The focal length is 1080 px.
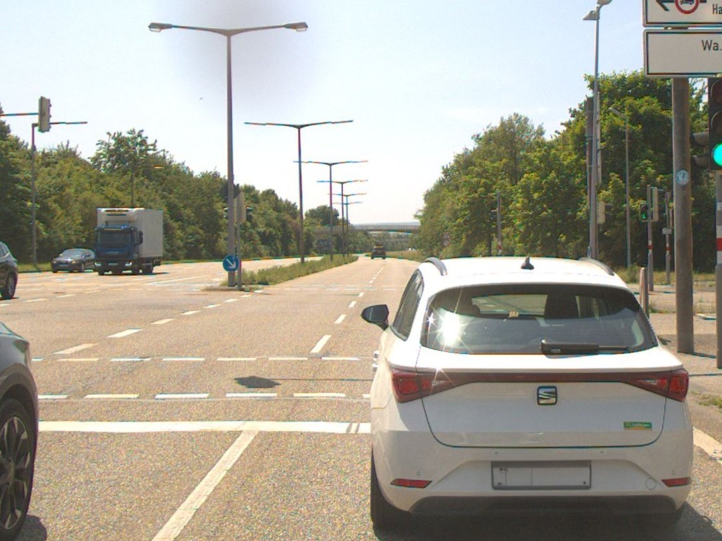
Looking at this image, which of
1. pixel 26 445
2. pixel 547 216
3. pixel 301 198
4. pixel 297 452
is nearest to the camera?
pixel 26 445

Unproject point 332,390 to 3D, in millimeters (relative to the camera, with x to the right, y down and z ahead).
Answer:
(-301, 1224, 11661)

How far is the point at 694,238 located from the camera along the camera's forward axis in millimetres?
59594

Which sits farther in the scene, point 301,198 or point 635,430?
point 301,198

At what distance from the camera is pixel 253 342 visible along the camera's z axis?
1767 centimetres

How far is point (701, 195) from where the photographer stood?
60.6 meters

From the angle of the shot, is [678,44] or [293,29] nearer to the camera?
[678,44]

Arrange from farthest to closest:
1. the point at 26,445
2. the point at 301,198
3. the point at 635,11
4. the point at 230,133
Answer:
the point at 301,198, the point at 230,133, the point at 635,11, the point at 26,445

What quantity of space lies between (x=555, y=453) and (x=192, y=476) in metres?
3.19

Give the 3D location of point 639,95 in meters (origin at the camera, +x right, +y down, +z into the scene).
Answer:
(15.93, -9.58, 61.06)

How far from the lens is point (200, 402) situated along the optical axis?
35.7ft

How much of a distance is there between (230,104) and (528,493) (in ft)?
115

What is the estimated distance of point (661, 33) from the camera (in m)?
15.2

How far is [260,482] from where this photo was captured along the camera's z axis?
7215 mm

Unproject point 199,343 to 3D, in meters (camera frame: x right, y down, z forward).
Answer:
(-2.56, 1.11, 17.51)

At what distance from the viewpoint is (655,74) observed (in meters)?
15.1

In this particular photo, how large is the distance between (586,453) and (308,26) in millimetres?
35476

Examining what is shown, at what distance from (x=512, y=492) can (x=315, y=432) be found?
168 inches

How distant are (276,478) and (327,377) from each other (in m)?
5.58

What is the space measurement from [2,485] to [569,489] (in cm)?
282

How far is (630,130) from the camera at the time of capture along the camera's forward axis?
57.9 meters

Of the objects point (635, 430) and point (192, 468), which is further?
point (192, 468)

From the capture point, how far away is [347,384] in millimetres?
12338
